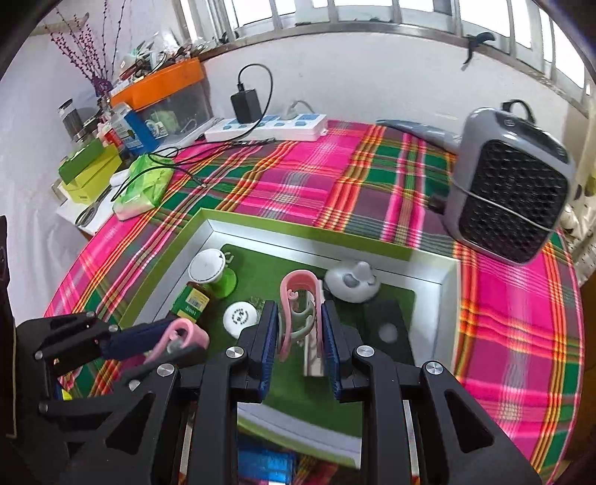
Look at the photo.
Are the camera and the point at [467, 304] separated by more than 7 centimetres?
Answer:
yes
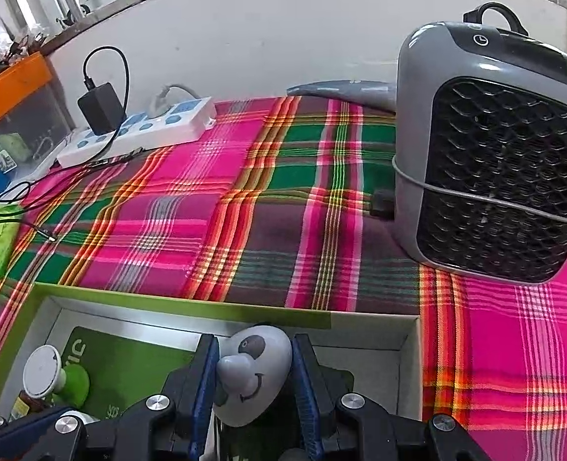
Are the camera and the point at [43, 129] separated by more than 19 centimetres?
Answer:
yes
